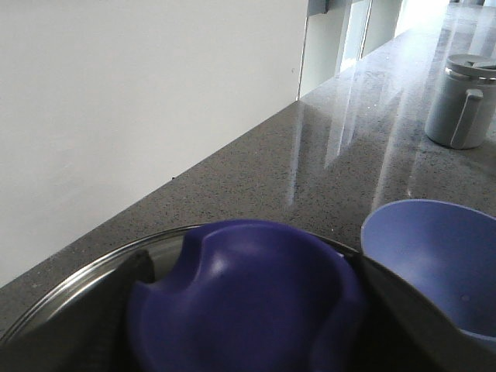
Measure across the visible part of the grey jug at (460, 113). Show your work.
True span ≈ 14.1 cm
Edges: (452, 147), (476, 55)
Apparent span = √((476 − 452)² + (147 − 55)²) = 95 px
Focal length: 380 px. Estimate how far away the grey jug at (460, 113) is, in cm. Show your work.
Distance from the camera = focal length × true span / apparent span = 380 × 14.1 / 95 = 56.4 cm
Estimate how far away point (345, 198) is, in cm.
47.2
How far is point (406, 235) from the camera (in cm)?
37.3
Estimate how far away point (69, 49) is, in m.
0.314
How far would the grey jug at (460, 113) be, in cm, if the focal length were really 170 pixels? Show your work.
Distance from the camera = focal length × true span / apparent span = 170 × 14.1 / 95 = 25.2 cm
